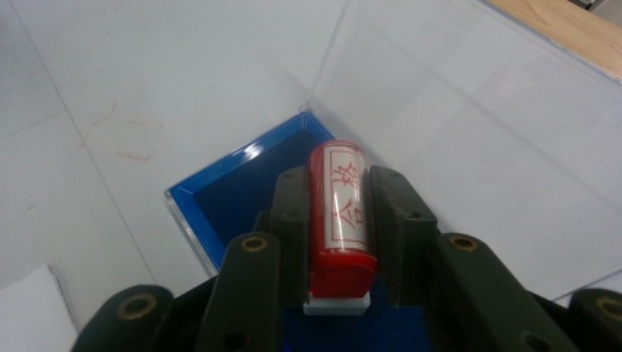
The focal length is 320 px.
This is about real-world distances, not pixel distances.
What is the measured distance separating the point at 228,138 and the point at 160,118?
0.045 meters

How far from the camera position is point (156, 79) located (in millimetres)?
206

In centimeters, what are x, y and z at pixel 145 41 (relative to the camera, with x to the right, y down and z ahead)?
(-11.6, -9.4, 22.3)

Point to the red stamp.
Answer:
(338,213)

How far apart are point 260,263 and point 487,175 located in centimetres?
15.6

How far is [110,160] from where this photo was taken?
0.176 metres

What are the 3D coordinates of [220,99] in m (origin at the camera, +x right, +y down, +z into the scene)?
(-0.056, -0.048, 0.199)

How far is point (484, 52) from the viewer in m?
0.223

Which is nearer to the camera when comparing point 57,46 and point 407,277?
point 407,277

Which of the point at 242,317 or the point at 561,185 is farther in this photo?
the point at 561,185

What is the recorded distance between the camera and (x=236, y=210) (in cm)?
14.6

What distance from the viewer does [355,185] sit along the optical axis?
94 mm

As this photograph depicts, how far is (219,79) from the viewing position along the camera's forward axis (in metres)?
0.207

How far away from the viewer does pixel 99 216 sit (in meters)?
0.161

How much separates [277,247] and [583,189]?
0.609 feet

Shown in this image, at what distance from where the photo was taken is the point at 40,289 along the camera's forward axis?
5.56 inches

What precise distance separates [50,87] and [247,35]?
0.131 meters

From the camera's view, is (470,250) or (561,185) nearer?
(470,250)
